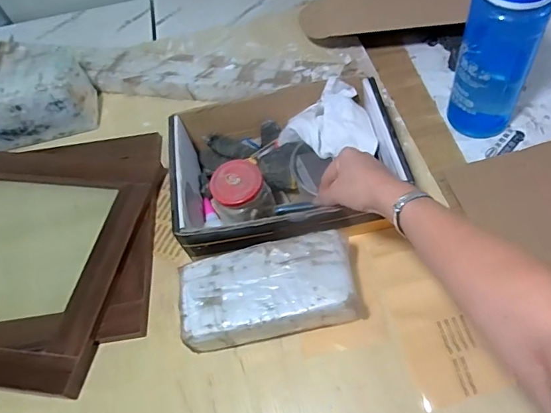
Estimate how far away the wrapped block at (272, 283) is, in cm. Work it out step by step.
Endpoints: (179, 312), (354, 275)
Real span ~ 22.4 cm
Span in the image = sqrt((354 - 179)**2 + (312 - 275)**2) = 179 px
Focal length ~ 440 px
Depth = focal length * real span / span in the image = 440 * 22.4 / 179 = 55.1 cm
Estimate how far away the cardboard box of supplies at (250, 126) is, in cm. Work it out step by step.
Endpoints: (170, 190), (400, 141)
Real span ~ 33.6 cm
Span in the image = sqrt((400 - 170)**2 + (190 - 141)**2) = 235 px
Depth = focal length * real span / span in the image = 440 * 33.6 / 235 = 62.9 cm
